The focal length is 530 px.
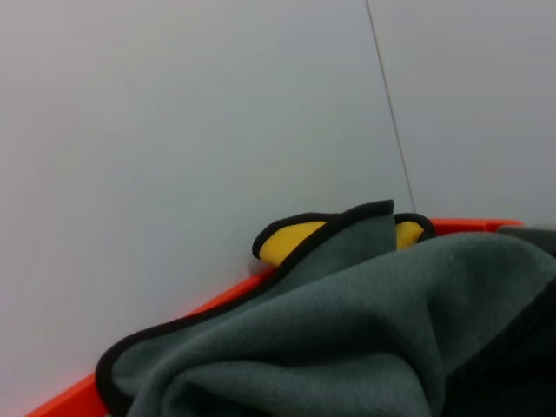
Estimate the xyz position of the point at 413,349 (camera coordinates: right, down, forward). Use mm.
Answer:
(59, 59, 225)

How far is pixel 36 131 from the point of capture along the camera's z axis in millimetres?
283

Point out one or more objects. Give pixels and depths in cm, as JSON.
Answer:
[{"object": "towel", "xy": [347, 339], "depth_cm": 22.9}]

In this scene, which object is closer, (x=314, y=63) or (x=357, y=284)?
(x=357, y=284)

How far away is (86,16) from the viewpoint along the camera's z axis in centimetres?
28.9

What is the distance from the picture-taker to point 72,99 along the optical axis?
289 millimetres

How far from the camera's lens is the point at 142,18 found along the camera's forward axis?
305mm

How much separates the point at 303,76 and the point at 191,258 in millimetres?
153

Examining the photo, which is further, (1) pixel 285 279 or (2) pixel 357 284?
(1) pixel 285 279

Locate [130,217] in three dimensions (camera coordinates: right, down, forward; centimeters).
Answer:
(-8.4, 0.4, 31.4)

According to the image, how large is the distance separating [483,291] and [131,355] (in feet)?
0.642

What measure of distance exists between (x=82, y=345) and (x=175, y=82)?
16.2 cm

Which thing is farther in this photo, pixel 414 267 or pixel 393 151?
pixel 393 151

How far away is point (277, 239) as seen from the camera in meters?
0.358

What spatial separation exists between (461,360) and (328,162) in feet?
0.616

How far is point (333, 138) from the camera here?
401 millimetres

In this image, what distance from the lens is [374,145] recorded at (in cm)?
42.9

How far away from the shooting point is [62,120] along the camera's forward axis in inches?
11.36
